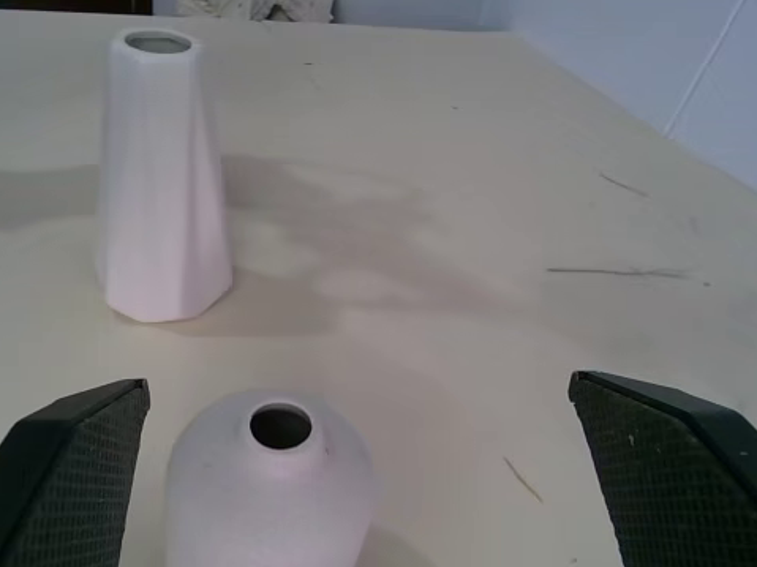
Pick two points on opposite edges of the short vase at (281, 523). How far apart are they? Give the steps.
Real span ~ 6.3 cm
Edge pixels: (165, 523), (370, 523)
Apparent span = 370 - 165 = 205 px
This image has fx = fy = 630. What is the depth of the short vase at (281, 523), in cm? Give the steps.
Depth = focal length * real span / apparent span = 630 * 6.3 / 205 = 19.4 cm
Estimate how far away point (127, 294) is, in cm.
33.2
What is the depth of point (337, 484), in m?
0.183
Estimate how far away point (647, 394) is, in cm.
8.4
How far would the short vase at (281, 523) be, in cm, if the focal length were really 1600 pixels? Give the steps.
Depth = focal length * real span / apparent span = 1600 * 6.3 / 205 = 49.2 cm
